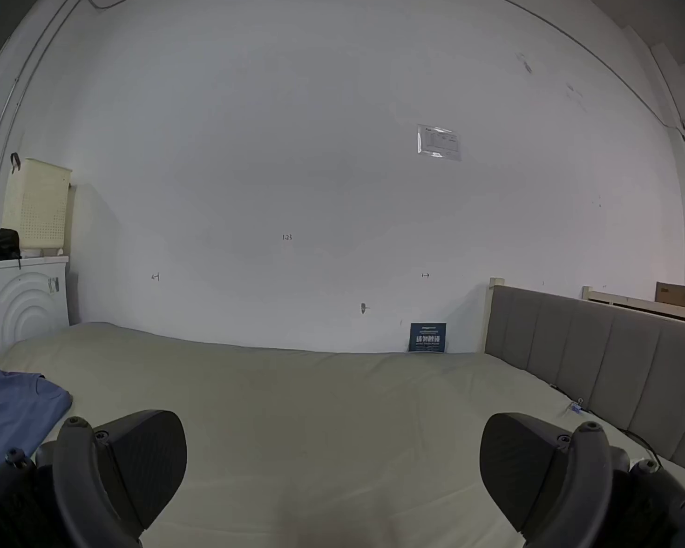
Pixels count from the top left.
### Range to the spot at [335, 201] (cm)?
Its depth is about 108.8 cm.

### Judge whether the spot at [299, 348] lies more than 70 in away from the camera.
no

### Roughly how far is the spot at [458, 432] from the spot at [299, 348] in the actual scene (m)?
My estimate is 0.762 m.

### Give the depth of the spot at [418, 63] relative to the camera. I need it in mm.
1072 mm, roughly.

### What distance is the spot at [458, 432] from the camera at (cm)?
Approximately 48.4 cm.

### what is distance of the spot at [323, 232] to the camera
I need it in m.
The depth is 1.091 m.

